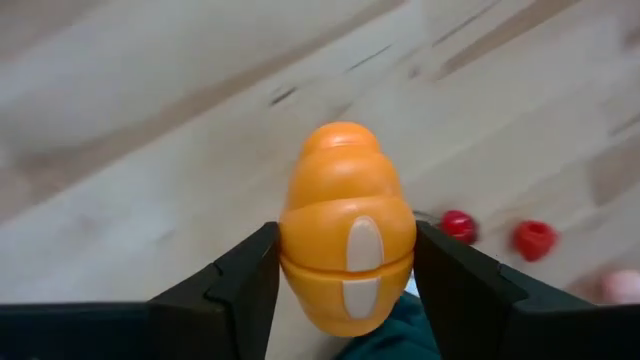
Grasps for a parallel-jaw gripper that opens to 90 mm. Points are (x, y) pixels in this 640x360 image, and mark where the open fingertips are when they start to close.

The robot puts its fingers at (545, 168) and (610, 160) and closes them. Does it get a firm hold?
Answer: No

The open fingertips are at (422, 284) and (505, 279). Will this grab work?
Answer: No

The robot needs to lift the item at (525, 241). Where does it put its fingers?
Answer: [[520, 280], [533, 192]]

